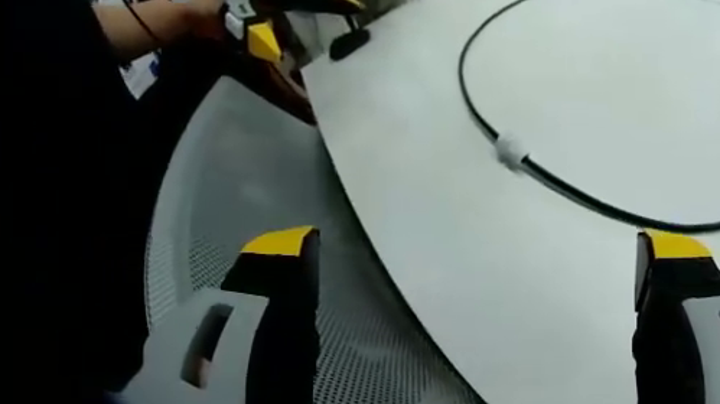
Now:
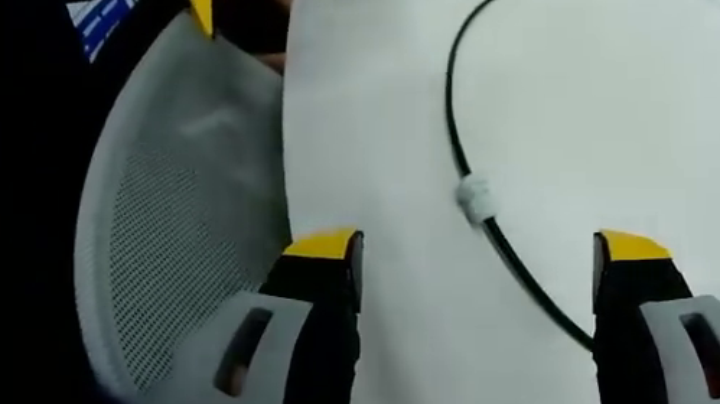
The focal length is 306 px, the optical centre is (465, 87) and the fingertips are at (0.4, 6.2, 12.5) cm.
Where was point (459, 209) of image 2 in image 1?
[501, 164]
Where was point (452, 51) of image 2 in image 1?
[459, 71]
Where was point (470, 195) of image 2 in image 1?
[506, 145]
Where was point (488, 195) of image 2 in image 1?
[518, 141]
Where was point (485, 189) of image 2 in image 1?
[514, 138]
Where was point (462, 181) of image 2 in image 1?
[495, 143]
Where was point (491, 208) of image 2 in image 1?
[523, 149]
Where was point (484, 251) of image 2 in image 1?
[527, 184]
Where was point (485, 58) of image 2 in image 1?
[486, 70]
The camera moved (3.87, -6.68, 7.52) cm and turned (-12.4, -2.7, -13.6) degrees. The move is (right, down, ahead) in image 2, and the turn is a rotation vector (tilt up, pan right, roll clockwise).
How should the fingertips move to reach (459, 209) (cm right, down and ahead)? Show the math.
Same point in image 1: (501, 164)
Lens distortion: small
With the camera's turn undone = (501, 164) rotated by (12.4, 2.7, 13.6) degrees = (503, 105)
Parallax in y = 105 - 209 = -104 px
Pixels from centre = 105 - 87 = 18 px
Depth = (focal length * move down - pixels from centre * move ahead) / parallax = (306 * (-6.68) - 18 * 7.52) / (-104) = (-2044.08 - 135.36) / (-104) = -2179.44 / (-104) = 21.0 cm
Right of the camera ≈ -0.4 cm
Down from the camera ≈ 8.9 cm
Offset = (right, down, depth) - fingertips = (-0.4, 8.9, 21.0) - (0.4, 6.2, 12.5) = (-0.8, 2.7, 8.5) cm
Between the fingers? no
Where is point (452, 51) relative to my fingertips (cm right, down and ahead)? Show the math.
Same point in image 1: (459, 71)
Lens distortion: small
With the camera's turn undone = (459, 71) rotated by (12.4, 2.7, 13.6) degrees = (486, 4)
Parallax in y = 4 - 51 = -47 px
Pixels from centre = 4 - 87 = -83 px
Depth = (focal length * move down - pixels from centre * move ahead) / parallax = (306 * (-6.68) - (-83) * 7.52) / (-47) = (-2044.08 - (-624.16)) / (-47) = -1419.92 / (-47) = 30.2 cm
Right of the camera = (x - centre x) * depth / focal length = (452 - 465) * 30.2 / 306 = -1.3 cm
Down from the camera = (y - centre y) * depth / focal length = (51 - 87) * 30.2 / 306 = -3.6 cm
Offset = (right, down, depth) - fingertips = (-1.3, -3.6, 30.2) - (0.4, 6.2, 12.5) = (-1.7, -9.8, 17.7) cm
Between the fingers? no
